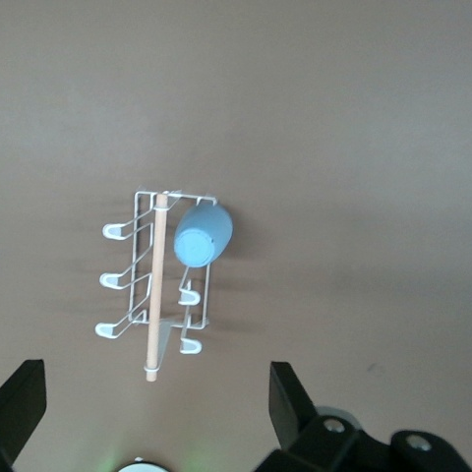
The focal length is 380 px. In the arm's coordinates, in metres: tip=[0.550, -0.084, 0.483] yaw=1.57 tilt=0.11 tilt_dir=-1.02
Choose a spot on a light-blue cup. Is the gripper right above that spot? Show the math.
Light-blue cup: at (205, 228)
Spot straight below the gripper: (197, 251)
Error right in the picture: about 0.009 m
Error up in the picture: about 0.028 m
Picture right, in the arm's axes = (cos(yaw), sin(yaw)) = (cos(1.57), sin(1.57)) = (0.001, 1.000)
Picture up, in the arm's axes = (-sin(yaw), cos(yaw)) = (-1.000, 0.001)
Move = error right * picture right + error up * picture up = 0.009 * (0.001, 1.000) + 0.028 * (-1.000, 0.001) = (-0.028, 0.009) m
Goal = tip + move = (0.550, -0.084) + (-0.028, 0.009) = (0.522, -0.075) m
Distance to move = sqrt((-0.028)^2 + 0.009^2) = 0.029 m
Lined up (within 0.02 m)? 0.029 >= 0.02, so no
